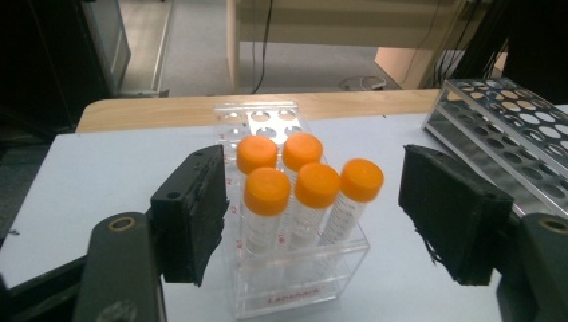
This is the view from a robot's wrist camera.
1. Compute the depth of point 393,54 in camera coordinates. Report lengths in millimetres. Roughly is fine. Number only.
1984
2. Compute the depth of point 403,122 in camera coordinates. Report lengths in millimetres. Roughly is fine. Number only.
406
3. Compute the depth of point 395,255 in camera coordinates. Report lengths in millimetres. Roughly is fine. Number only.
250
4. Compute the depth of point 473,75 in camera coordinates. Report lengths in millimetres. Roughly is fine. Number only.
1355
5. Compute the depth of point 444,295 in camera coordinates. Report lengths in millimetres. Roughly is fine. Number only.
227
